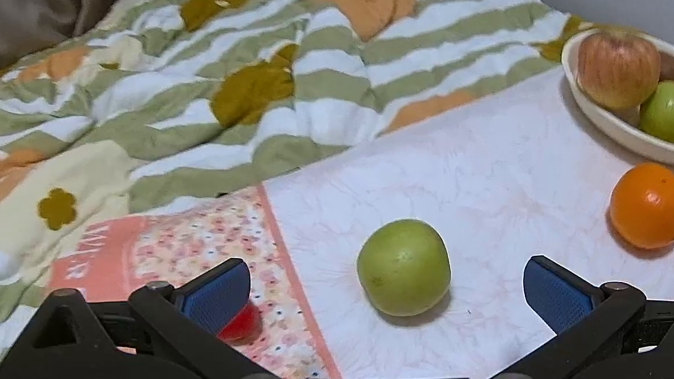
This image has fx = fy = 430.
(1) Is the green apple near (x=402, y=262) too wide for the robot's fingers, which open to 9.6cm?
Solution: no
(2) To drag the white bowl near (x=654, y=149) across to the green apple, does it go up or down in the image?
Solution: down
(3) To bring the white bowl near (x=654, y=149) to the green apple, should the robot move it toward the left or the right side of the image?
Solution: left
